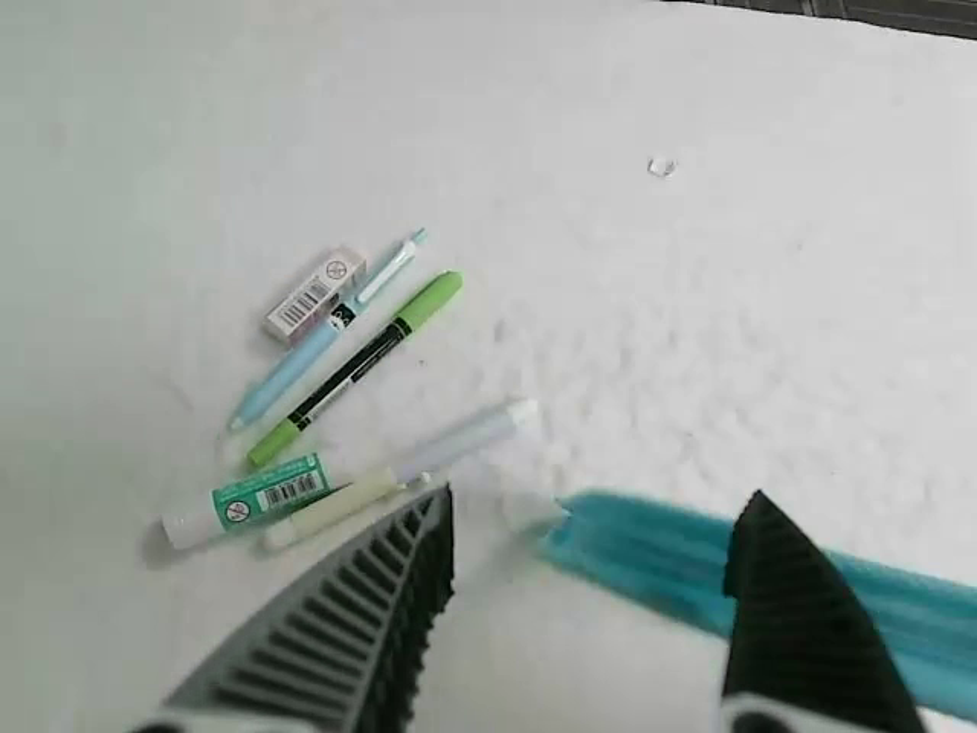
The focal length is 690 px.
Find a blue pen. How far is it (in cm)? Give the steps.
Pixel: (255, 403)
Endpoints: (230, 429), (424, 230)
Span in the image = sqrt((424 - 230)^2 + (429 - 230)^2) = 278 px
True span: about 14.7 cm
Distance from the camera = focal length * true span / span in the image = 690 * 14.7 / 278 = 36.5 cm
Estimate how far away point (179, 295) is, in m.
0.356
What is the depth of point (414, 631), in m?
0.104
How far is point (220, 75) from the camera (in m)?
0.412
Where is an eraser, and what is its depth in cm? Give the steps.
Pixel: (338, 274)
Endpoints: (275, 337), (358, 254)
Span in the image = sqrt((358 - 275)^2 + (337 - 254)^2) = 117 px
True span: about 6.1 cm
Distance from the camera = focal length * true span / span in the image = 690 * 6.1 / 117 = 36.0 cm
